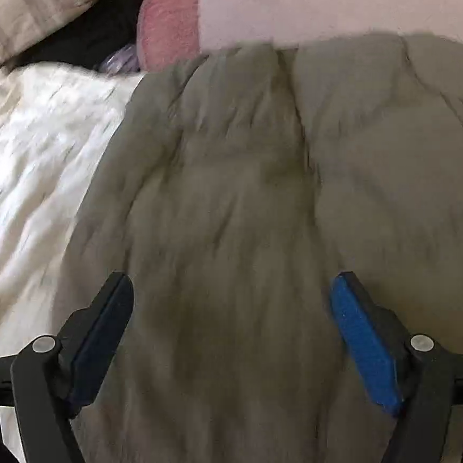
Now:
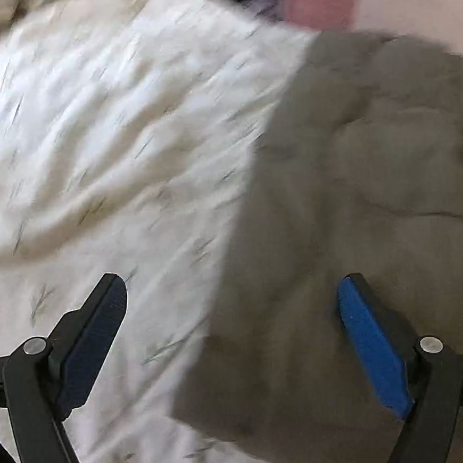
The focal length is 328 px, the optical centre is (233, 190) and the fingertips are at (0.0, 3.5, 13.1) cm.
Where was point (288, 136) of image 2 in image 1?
[98, 210]
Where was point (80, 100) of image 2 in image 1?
out of view
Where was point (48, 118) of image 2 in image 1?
out of view
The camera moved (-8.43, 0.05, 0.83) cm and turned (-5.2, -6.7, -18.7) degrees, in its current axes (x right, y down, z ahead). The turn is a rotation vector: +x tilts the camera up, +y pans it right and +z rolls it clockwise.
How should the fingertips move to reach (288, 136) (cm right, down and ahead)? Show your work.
Match in image 1: (98, 210)
Lens distortion: small
Corrected for the turn = (98, 210) rotated by (5.2, 6.7, 18.7) degrees = (145, 144)
Parallax in x = 145 - 288 = -143 px
Pixels from centre = 145 - 233 = -88 px
Depth = (focal length * move right - pixels from centre * move ahead) / parallax = (328 * (-8.43) - (-88) * 0.83) / (-143) = (-2765.04 - (-73.04)) / (-143) = -2692 / (-143) = 18.8 cm
Right of the camera = (x - centre x) * depth / focal length = (288 - 233) * 18.8 / 328 = 3.2 cm
Down from the camera = (y - centre y) * depth / focal length = (136 - 190) * 18.8 / 328 = -3.1 cm
Offset = (right, down, depth) - fingertips = (3.2, -3.1, 18.8) - (0.0, 3.5, 13.1) = (3.2, -6.6, 5.7) cm
If I closed now, would that point be between the fingertips? no
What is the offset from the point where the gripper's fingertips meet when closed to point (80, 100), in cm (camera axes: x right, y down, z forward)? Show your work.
Match in image 1: out of view, so can't triangulate
Depth ~ 30.3 cm
Right of the camera ~ -15.8 cm
Down from the camera ~ -9.2 cm
Offset = (right, down, depth) - fingertips = (-15.8, -9.2, 30.3) - (0.0, 3.5, 13.1) = (-15.8, -12.7, 17.2) cm
If I closed now, would that point be between the fingertips? no
